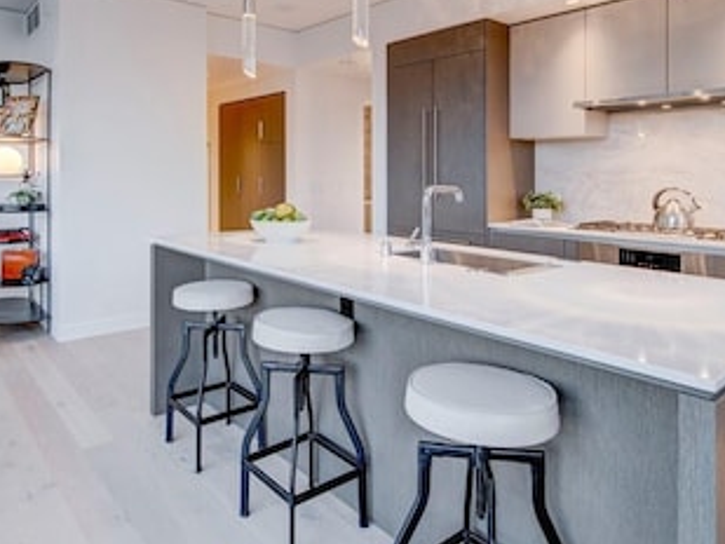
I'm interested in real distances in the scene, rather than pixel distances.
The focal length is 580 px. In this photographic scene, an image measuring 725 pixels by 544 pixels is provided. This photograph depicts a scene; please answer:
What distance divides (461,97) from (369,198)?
2.65m

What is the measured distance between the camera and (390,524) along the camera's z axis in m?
2.16

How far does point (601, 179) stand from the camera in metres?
3.95

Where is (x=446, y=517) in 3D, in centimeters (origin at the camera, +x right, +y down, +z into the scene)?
(25, 74, 199)

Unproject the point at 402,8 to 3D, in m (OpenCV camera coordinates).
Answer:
(0.32, -2.14, 4.46)

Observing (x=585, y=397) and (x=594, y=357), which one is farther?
(x=585, y=397)

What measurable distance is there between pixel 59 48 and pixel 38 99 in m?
0.59

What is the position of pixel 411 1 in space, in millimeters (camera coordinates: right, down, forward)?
(386, -2165, 4379)

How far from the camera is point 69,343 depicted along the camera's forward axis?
415 centimetres

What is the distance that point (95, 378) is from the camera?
3.50m

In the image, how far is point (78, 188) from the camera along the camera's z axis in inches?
162

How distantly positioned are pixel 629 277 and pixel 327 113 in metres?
4.43

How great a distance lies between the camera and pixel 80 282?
4.23 m

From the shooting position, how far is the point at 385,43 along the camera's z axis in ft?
15.0

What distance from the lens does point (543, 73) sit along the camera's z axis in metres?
3.82

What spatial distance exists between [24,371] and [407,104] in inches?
126

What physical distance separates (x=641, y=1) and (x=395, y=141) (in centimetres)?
192

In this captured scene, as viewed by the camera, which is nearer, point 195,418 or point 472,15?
point 195,418

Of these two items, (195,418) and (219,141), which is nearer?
(195,418)

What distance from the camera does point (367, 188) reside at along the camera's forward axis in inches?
258

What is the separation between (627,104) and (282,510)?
291cm

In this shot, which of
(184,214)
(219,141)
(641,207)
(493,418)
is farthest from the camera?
(219,141)

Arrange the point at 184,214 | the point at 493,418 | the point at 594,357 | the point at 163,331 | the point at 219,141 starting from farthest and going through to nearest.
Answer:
the point at 219,141 → the point at 184,214 → the point at 163,331 → the point at 493,418 → the point at 594,357
